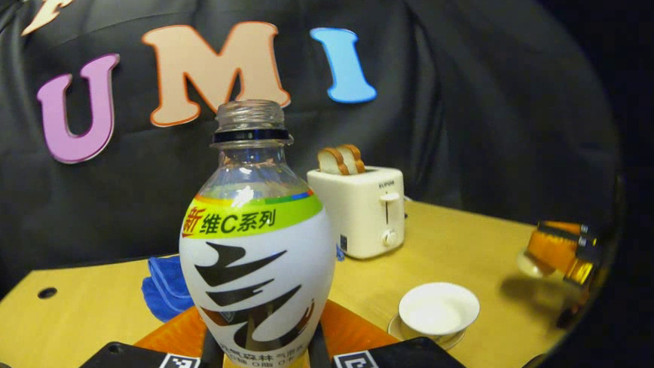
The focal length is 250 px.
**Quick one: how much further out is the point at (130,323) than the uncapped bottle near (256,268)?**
13.5 cm

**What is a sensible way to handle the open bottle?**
Keep it upright and grip it gently so it doesn't get crushed or spill.

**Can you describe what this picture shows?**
A gripper camera looks at an open bottle with Chinese writing on its label, with a toaster holding bread, a white cup and a blue cloth on a table behind it, and large colourful letters on a black backdrop.

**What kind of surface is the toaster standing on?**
A light wooden tabletop

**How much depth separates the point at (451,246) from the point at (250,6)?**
8.4 cm

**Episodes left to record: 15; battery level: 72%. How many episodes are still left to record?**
15 episodes

